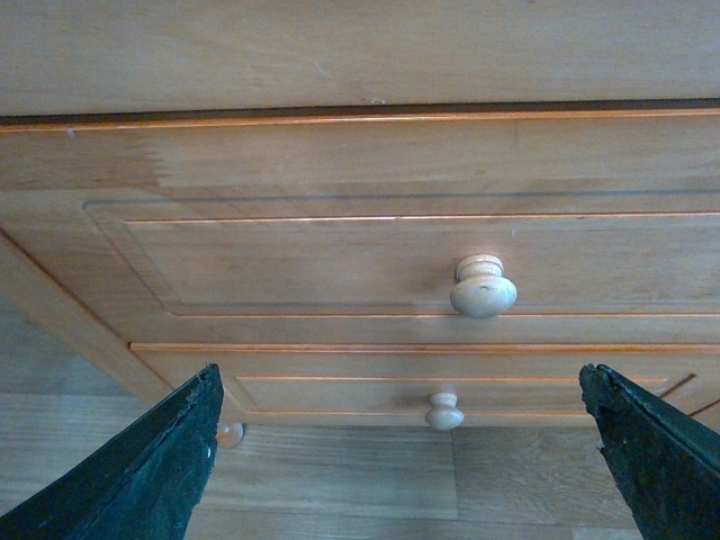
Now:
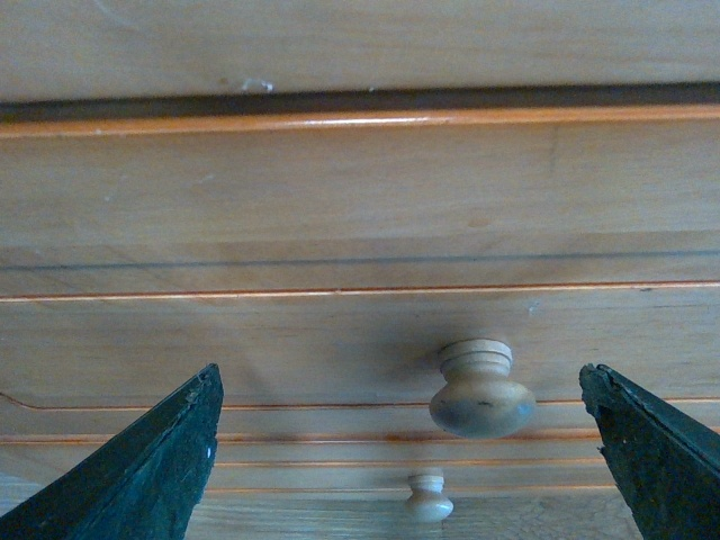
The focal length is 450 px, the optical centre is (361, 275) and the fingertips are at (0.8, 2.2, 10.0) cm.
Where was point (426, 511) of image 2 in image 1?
[443, 417]
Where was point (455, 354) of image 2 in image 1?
[466, 263]
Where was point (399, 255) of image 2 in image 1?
[437, 192]
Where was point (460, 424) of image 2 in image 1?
[468, 304]
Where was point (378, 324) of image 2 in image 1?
[419, 241]
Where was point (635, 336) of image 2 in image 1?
[581, 254]
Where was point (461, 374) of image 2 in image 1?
[469, 273]
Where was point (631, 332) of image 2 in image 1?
[578, 250]
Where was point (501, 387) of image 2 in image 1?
[494, 278]
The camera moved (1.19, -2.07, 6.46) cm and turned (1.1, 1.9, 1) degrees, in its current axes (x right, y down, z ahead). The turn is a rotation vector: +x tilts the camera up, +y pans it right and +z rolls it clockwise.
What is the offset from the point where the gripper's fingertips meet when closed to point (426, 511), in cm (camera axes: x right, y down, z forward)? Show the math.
In image 1: (443, 417)
Lens distortion: small
Corrected for the turn = (443, 417) rotated by (-1.1, -1.9, -1) degrees = (431, 424)
Parallax in y = 424 − 511 = -87 px
Pixels from centre = 424 − 275 = 149 px
Depth = (focal length × move down − pixels from centre × move ahead) / parallax = (450 × (-2.07) − 149 × 6.46) / (-87) = (-931.5 − 962.54) / (-87) = -1894.04 / (-87) = 21.8 cm
Right of the camera = (x − centre x) × depth / focal length = (426 − 361) × 21.8 / 450 = 3.1 cm
Down from the camera = (y − centre y) × depth / focal length = (511 − 275) × 21.8 / 450 = 11.4 cm
From the fingertips = (right, down, depth) − fingertips = (3.1, 11.4, 21.8) − (0.8, 2.2, 10.0) = (2.3, 9.2, 11.8) cm
Between the fingers? no
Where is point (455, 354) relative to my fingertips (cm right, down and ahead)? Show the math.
In image 1: (466, 263)
Lens distortion: small
Corrected for the turn = (466, 263) rotated by (-1.1, -1.9, -1) degrees = (450, 270)
Parallax in y = 270 − 354 = -84 px
Pixels from centre = 270 − 275 = -5 px
Depth = (focal length × move down − pixels from centre × move ahead) / parallax = (450 × (-2.07) − (-5) × 6.46) / (-84) = (-931.5 − (-32.3)) / (-84) = -899.2 / (-84) = 10.7 cm
Right of the camera = (x − centre x) × depth / focal length = (455 − 361) × 10.7 / 450 = 2.2 cm
Down from the camera = (y − centre y) × depth / focal length = (354 − 275) × 10.7 / 450 = 1.9 cm
From the fingertips = (right, down, depth) − fingertips = (2.2, 1.9, 10.7) − (0.8, 2.2, 10.0) = (1.4, -0.3, 0.7) cm
Between the fingers? maybe
